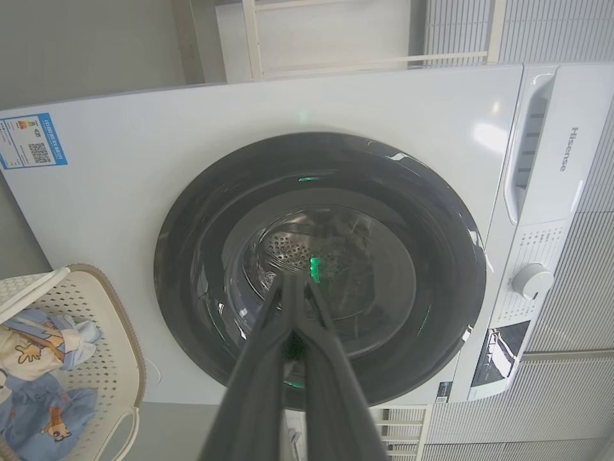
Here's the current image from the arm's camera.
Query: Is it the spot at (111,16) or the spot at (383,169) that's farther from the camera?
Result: spot at (111,16)
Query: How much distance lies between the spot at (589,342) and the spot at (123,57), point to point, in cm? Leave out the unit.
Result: 269.6
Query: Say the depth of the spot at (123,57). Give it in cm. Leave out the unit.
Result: 77.1
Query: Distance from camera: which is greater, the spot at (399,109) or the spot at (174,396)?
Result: spot at (174,396)
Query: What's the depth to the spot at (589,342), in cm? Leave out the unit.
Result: 186.6
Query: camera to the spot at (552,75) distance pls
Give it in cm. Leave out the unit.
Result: 36.3
